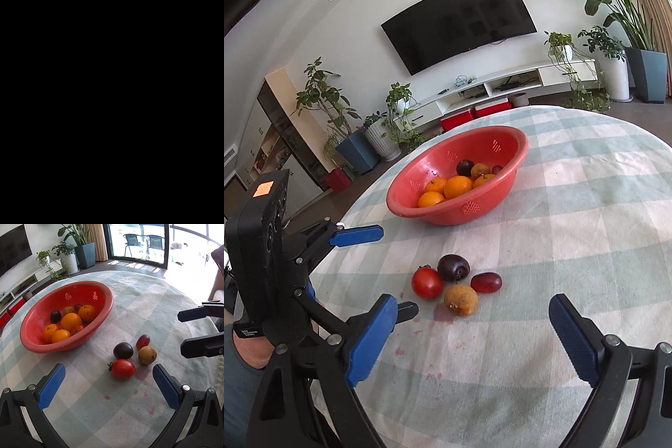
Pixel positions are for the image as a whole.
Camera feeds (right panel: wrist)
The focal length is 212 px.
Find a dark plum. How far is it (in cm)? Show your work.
Location: (453, 267)
Edges: (438, 274), (467, 261)
Span in pixels = sqrt((467 - 438)^2 + (274 - 261)^2) = 32 px
Real span: about 2.9 cm
Depth = focal length * real span / span in pixels = 212 * 2.9 / 32 = 19.2 cm
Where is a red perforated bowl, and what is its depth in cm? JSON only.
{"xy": [468, 213], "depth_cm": 22.1}
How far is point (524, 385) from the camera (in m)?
0.118
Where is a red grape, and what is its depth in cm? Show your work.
Location: (486, 282)
Edges: (470, 283), (502, 283)
Span in pixels = 502 - 470 = 32 px
Real span: about 2.7 cm
Depth = focal length * real span / span in pixels = 212 * 2.7 / 32 = 17.9 cm
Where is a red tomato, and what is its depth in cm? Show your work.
Location: (427, 283)
Edges: (417, 270), (437, 297)
Span in pixels = sqrt((437 - 417)^2 + (297 - 270)^2) = 34 px
Real span: about 3.1 cm
Depth = focal length * real span / span in pixels = 212 * 3.1 / 34 = 19.3 cm
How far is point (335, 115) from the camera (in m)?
1.891
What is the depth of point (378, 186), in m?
0.463
